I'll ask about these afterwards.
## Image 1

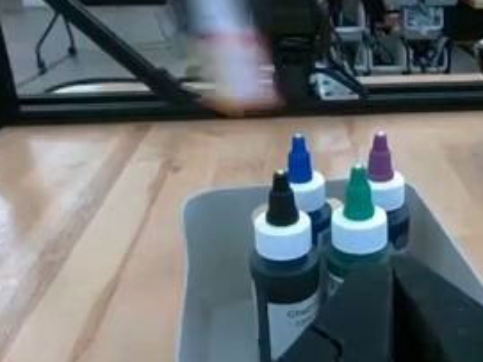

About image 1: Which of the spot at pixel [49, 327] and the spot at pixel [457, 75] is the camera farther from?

The spot at pixel [457, 75]

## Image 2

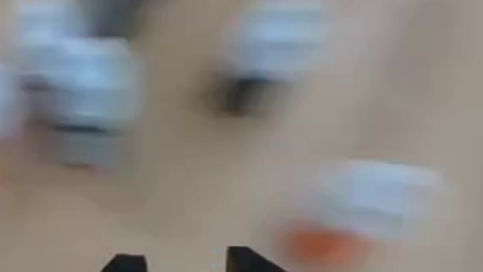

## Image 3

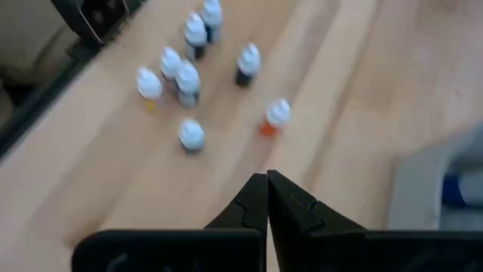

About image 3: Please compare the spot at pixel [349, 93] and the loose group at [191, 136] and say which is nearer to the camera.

The loose group at [191, 136]

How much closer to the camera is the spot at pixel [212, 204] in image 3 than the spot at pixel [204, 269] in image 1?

15.5 centimetres

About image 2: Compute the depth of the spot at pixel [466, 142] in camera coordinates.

21.7 centimetres

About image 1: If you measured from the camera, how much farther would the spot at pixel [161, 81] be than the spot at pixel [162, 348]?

37.6 centimetres

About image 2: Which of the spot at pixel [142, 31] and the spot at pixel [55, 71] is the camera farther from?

The spot at pixel [142, 31]

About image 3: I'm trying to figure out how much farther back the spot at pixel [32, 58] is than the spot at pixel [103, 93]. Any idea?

27.6 centimetres

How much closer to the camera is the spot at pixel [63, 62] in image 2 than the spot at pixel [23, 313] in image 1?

26.3 centimetres

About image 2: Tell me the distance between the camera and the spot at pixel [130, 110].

18.6 centimetres

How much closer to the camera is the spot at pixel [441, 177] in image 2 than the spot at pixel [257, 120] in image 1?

51.3 centimetres

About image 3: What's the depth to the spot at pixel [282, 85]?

24.6 centimetres

